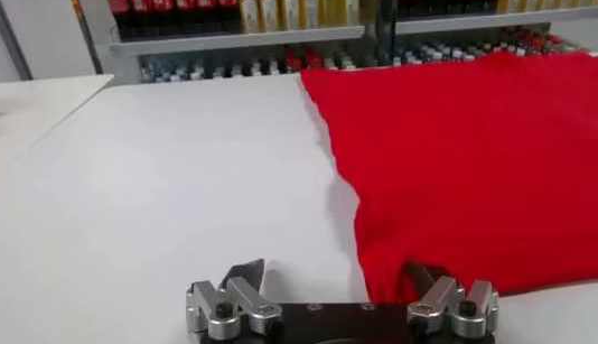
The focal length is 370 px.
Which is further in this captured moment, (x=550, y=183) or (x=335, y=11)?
(x=335, y=11)

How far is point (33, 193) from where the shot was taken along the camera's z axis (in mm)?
344

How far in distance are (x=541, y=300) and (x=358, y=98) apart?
0.318 meters

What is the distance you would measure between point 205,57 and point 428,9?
90.1 centimetres

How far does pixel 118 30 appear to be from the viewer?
129.8 centimetres

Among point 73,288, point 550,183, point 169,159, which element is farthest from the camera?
point 169,159

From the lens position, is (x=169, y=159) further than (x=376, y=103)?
No

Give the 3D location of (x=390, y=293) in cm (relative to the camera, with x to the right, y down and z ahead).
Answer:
(5.9, 7.8, 23.6)

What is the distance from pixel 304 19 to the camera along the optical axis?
52.12 inches

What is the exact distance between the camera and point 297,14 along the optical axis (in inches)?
51.54

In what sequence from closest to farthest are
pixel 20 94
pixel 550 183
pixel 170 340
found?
pixel 170 340 < pixel 550 183 < pixel 20 94

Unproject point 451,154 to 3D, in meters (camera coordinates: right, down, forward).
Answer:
(0.143, -0.017, 0.340)

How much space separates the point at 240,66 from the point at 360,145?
49.60 inches

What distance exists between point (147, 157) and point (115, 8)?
1094 mm

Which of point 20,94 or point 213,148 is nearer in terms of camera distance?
point 213,148

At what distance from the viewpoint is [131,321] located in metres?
0.216

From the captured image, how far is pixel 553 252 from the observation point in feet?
0.740

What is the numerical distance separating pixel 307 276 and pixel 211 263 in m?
0.067

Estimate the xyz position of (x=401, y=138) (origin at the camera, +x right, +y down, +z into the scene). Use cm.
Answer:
(10.4, -3.4, 37.3)

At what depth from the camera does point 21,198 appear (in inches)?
13.23

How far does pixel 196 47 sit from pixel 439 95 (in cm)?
105.5

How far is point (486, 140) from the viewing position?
358 millimetres

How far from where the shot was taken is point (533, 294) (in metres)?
0.210
